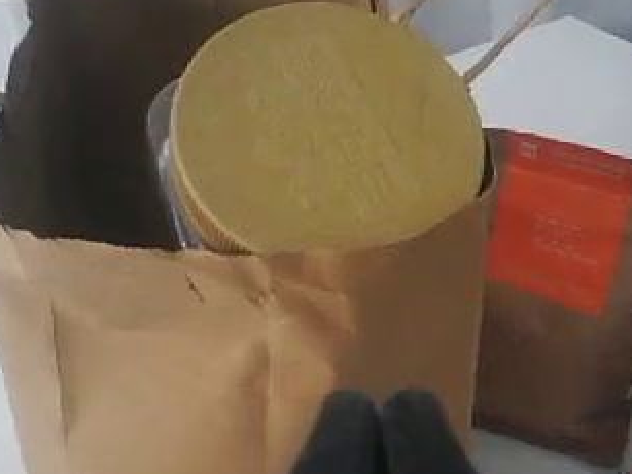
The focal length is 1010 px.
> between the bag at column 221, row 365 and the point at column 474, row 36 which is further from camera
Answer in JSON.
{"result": "point at column 474, row 36"}
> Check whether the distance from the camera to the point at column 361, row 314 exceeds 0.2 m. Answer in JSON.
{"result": true}
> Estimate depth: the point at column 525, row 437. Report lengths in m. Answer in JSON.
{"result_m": 0.57}
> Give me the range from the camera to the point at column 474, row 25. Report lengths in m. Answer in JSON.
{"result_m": 1.02}
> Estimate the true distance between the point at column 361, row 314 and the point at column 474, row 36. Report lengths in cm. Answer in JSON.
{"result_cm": 79}
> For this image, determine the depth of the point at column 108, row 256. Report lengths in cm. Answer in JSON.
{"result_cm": 28}
